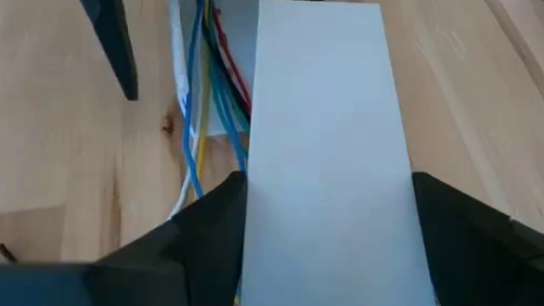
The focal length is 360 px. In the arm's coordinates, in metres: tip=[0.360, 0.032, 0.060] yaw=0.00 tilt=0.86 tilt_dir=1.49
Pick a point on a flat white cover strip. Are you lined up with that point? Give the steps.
Flat white cover strip: at (323, 144)
Spot straight below the gripper: (331, 194)
Error right in the image ~ -0.005 m
Error up in the image ~ 0.010 m
Image right, in the arm's axes = (cos(yaw), sin(yaw)) = (cos(0.00), sin(0.00)) = (1.000, 0.000)
Image up, in the arm's axes = (-sin(yaw), cos(yaw)) = (0.000, 1.000)
Move = error right * image right + error up * image up = -0.005 * (1.000, 0.000) + 0.010 * (0.000, 1.000) = (-0.005, 0.010) m
Target = tip + move = (0.360, 0.032) + (-0.005, 0.010) = (0.355, 0.042) m
Length of the move = sqrt((-0.005)**2 + 0.010**2) = 0.011 m
Lined up (within 0.02 m)? 0.011 < 0.02, so yes
